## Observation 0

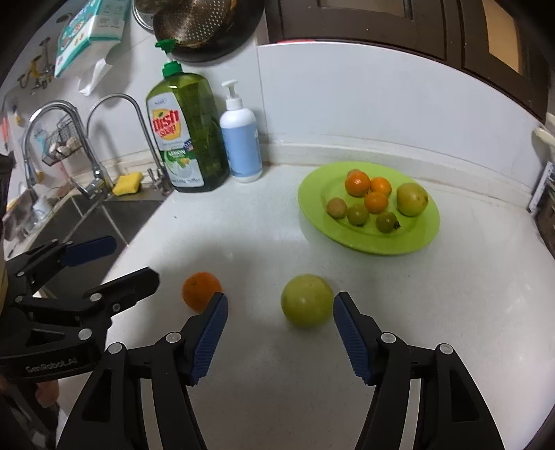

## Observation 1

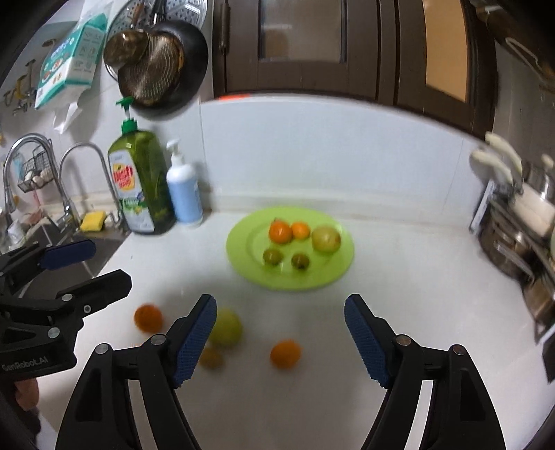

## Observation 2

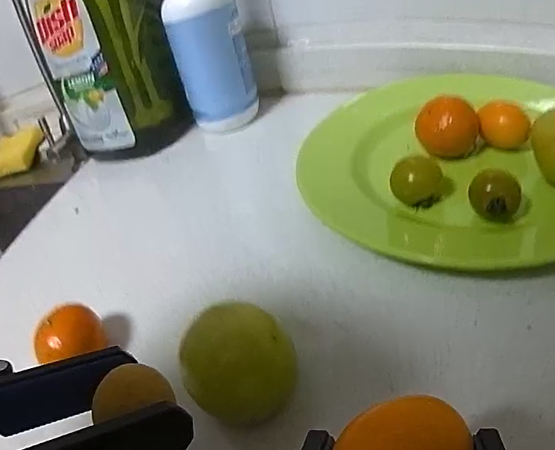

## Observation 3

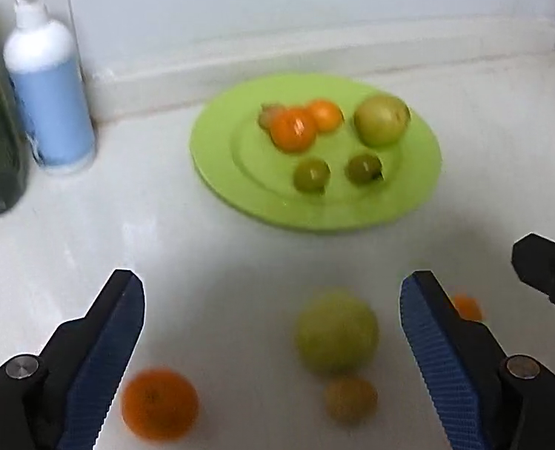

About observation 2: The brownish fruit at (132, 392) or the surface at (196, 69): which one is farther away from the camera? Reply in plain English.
Farther: the surface at (196, 69)
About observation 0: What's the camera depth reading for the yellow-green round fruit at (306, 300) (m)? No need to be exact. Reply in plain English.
Approximately 0.17 m.
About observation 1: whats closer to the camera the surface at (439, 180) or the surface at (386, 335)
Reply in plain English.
The surface at (386, 335) is in front.
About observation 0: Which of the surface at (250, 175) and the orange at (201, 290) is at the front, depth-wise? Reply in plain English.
The orange at (201, 290) is closer to the camera.
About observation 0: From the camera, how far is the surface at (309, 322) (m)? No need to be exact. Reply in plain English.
I'd estimate 0.17 m.
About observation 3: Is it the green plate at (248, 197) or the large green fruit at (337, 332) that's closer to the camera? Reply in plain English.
Closer: the large green fruit
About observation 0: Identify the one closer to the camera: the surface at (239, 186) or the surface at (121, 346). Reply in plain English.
The surface at (121, 346) is closer to the camera.
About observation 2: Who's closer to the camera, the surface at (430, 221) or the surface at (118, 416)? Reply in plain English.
The surface at (118, 416) is nearer.
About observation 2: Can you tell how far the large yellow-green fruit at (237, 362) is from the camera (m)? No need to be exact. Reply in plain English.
About 0.17 m.
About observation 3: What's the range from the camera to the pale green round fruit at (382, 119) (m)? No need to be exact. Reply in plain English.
That's 0.38 m.
